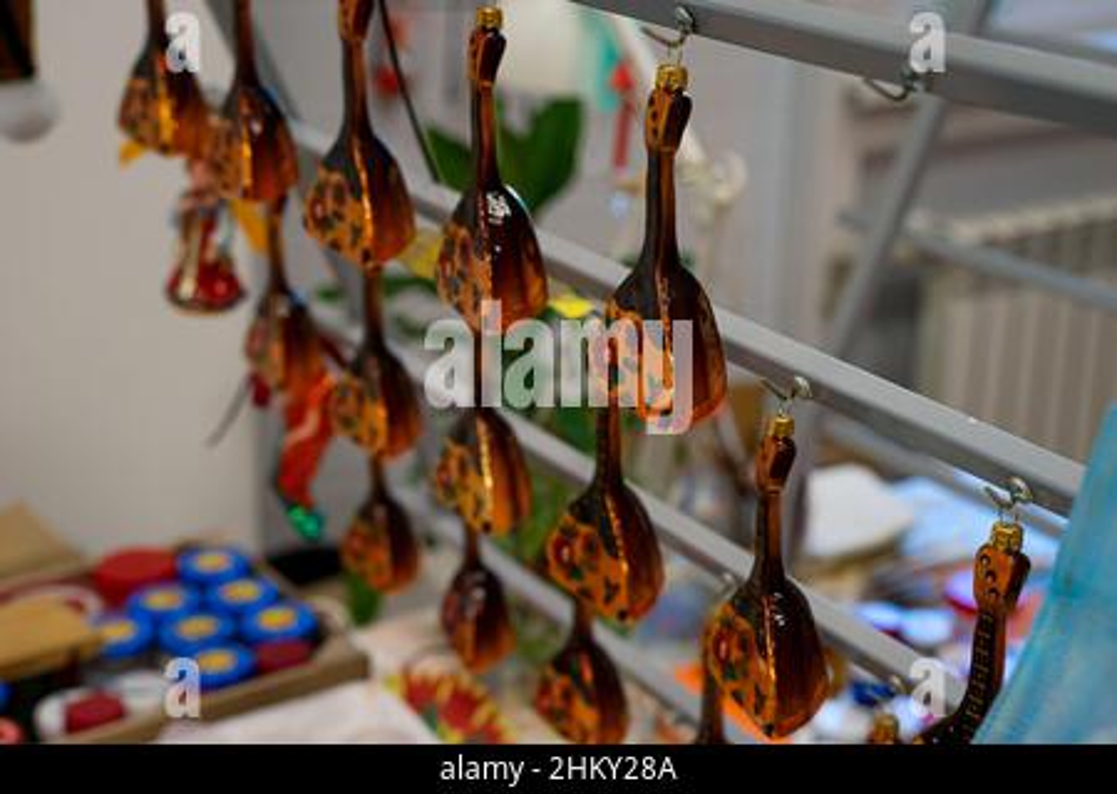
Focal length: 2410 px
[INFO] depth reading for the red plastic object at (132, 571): 1.329m.
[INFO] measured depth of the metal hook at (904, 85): 0.787m.
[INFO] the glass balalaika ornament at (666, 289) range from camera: 0.833m.
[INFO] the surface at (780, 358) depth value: 0.867m.
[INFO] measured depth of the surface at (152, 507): 1.564m.
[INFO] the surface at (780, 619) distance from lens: 0.845m.
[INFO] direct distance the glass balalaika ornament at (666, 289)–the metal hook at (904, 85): 0.110m.
